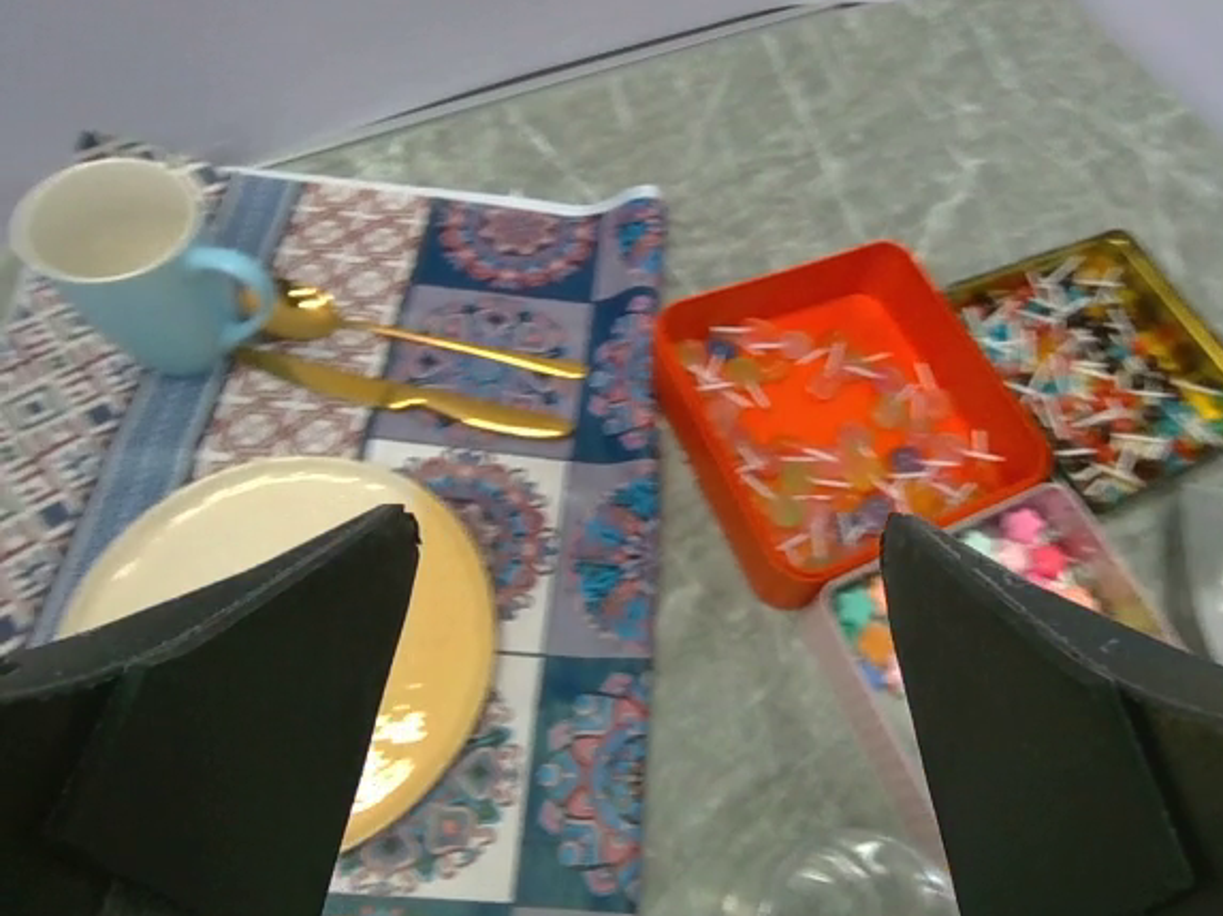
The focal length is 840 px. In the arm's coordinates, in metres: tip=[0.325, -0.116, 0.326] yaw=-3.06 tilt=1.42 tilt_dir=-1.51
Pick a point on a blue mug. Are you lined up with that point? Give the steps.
Blue mug: pixel (112, 229)
Where the gripper would land if lowered straight down: (589, 785)
Error right in the picture ≈ -0.273 m
Error up in the picture ≈ 0.254 m
Picture right, in the arm's axes = (cos(yaw), sin(yaw)) = (cos(-3.06), sin(-3.06)) = (-0.997, -0.082)
Picture up, in the arm's axes = (-sin(yaw), cos(yaw)) = (0.082, -0.997)
Move = error right × picture right + error up × picture up = -0.273 × (-0.997, -0.082) + 0.254 × (0.082, -0.997) = (0.293, -0.231) m
New position = tip + move = (0.325, -0.116) + (0.293, -0.231) = (0.618, -0.347) m
Length of the move = √(0.293² + (-0.231)²) = 0.373 m
Lined up (within 0.02 m)? 0.373 ≥ 0.02, so no
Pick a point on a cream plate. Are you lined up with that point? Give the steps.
Cream plate: pixel (244, 513)
Where the gripper would land if lowered straight down: (589, 785)
Error right in the picture ≈ -0.195 m
Error up in the picture ≈ 0.129 m
Picture right, in the arm's axes = (cos(yaw), sin(yaw)) = (cos(-3.06), sin(-3.06)) = (-0.997, -0.082)
Picture up, in the arm's axes = (-sin(yaw), cos(yaw)) = (0.082, -0.997)
Move = error right × picture right + error up × picture up = -0.195 × (-0.997, -0.082) + 0.129 × (0.082, -0.997) = (0.205, -0.113) m
New position = tip + move = (0.325, -0.116) + (0.205, -0.113) = (0.530, -0.229) m
Length of the move = √(0.205² + (-0.113)²) = 0.234 m
Lined up (within 0.02 m)? 0.234 ≥ 0.02, so no
